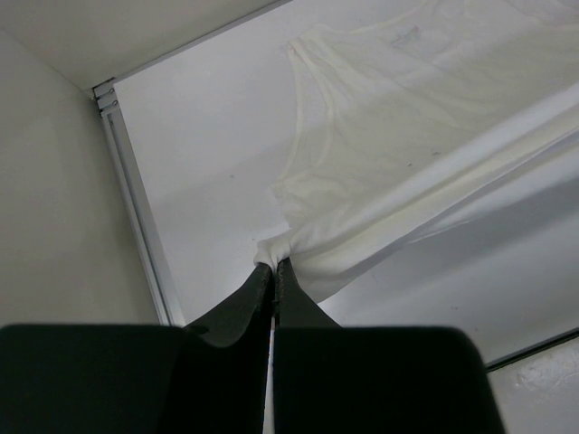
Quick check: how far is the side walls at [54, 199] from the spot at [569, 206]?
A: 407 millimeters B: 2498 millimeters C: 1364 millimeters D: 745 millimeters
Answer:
D
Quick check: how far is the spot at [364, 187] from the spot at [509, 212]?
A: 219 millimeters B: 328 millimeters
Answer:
A
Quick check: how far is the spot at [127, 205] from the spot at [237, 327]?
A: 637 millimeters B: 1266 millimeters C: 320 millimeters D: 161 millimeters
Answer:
A
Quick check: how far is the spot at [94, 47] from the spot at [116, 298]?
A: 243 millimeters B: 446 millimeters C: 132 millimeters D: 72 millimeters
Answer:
B
